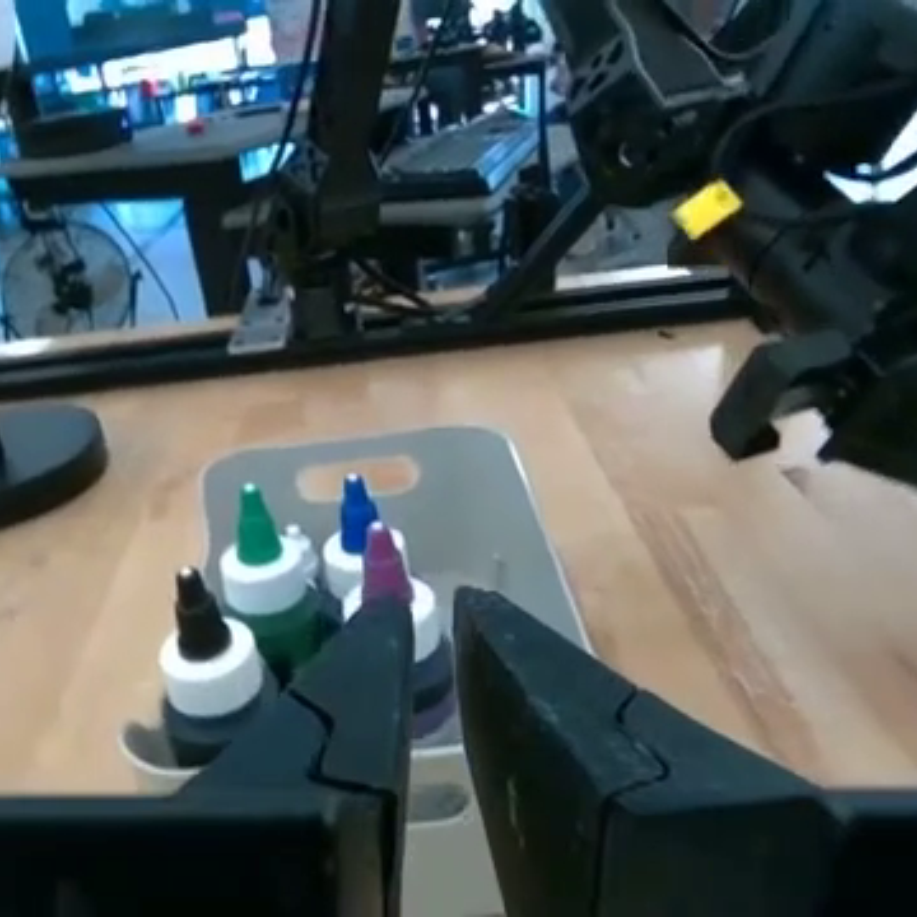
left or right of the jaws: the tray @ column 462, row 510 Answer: The answer is right.
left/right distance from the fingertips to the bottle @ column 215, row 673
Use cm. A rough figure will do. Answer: 5cm left or so.
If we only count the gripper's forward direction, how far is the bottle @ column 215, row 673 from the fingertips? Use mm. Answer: About 106mm, forward only.
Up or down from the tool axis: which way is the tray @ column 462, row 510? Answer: You'd move down.
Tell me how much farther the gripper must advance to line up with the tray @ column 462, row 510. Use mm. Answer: The tray @ column 462, row 510 is 274mm ahead.
